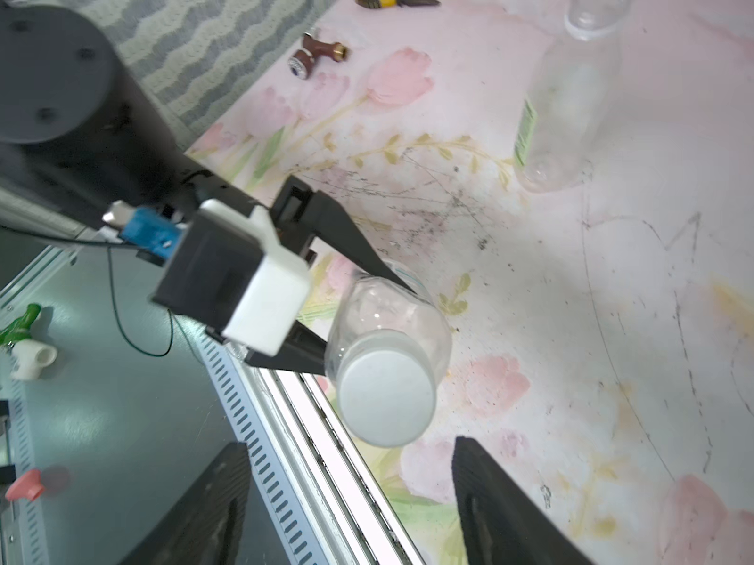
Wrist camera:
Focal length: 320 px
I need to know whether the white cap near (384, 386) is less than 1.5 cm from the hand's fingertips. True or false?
False.
